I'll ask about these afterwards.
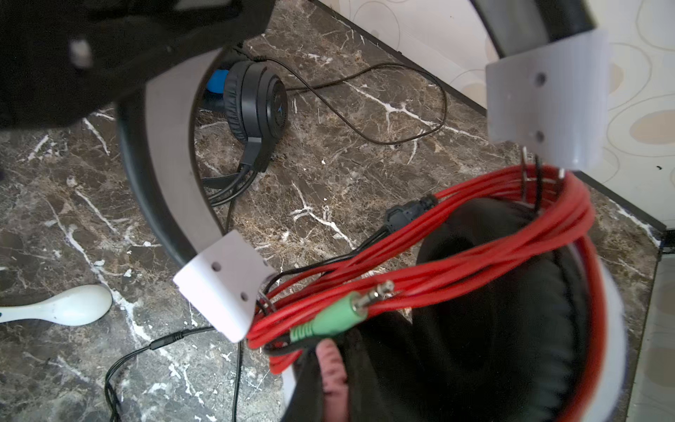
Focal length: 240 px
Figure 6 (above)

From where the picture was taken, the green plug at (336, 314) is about 8.6 cm away.
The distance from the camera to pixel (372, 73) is 42.1 cm.
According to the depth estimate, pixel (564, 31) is 6.4 cm from the camera.
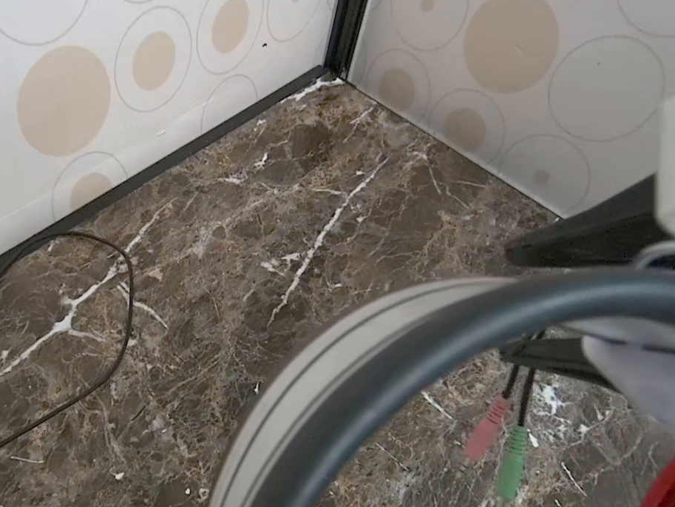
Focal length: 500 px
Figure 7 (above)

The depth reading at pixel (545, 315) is 7.8 cm.
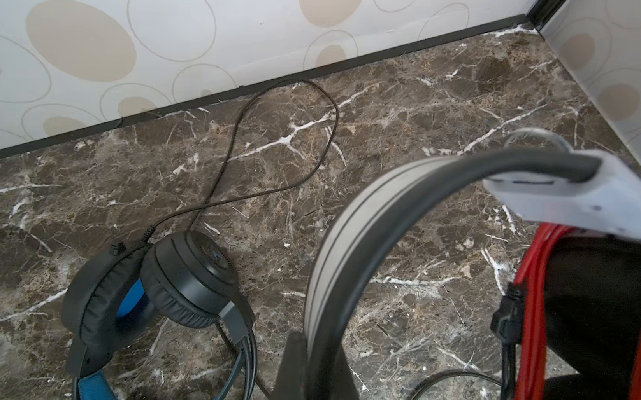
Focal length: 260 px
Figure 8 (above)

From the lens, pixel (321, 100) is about 42.1 cm away.
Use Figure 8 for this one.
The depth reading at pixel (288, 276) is 33.4 cm.
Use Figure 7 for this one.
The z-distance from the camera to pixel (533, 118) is 70.2 cm.
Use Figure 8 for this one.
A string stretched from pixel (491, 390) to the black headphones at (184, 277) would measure 35.4 cm.
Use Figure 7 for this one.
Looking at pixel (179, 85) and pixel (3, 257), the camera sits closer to pixel (3, 257).
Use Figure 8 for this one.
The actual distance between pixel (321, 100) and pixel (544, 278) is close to 35.9 cm.
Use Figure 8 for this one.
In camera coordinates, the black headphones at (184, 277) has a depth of 23.3 cm.
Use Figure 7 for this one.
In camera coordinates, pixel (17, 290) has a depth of 42.8 cm.
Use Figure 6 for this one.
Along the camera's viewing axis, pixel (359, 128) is 39.2 cm out.
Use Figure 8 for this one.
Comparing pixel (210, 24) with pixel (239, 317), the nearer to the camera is pixel (239, 317).
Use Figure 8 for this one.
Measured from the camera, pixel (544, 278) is 13.7 cm away.
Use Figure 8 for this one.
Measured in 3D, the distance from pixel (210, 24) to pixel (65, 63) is 19.1 cm.
